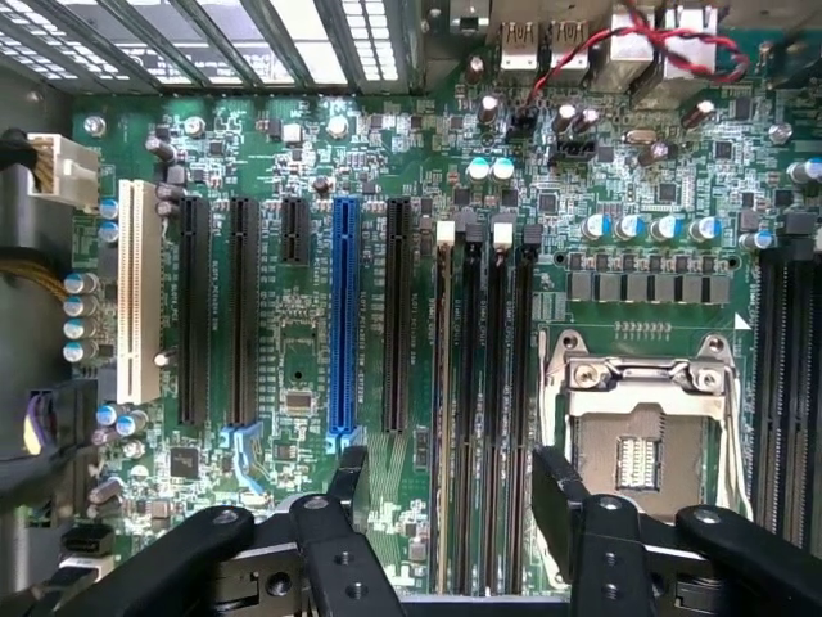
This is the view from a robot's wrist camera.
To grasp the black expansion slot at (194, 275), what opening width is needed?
Approx. 1.2 cm.

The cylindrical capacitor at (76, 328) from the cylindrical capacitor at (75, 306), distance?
Approx. 0.9 cm.

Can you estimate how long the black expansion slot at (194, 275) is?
Approx. 8.8 cm.

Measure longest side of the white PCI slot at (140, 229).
Approx. 8.5 cm.

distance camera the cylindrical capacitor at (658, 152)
Approx. 18.3 cm.

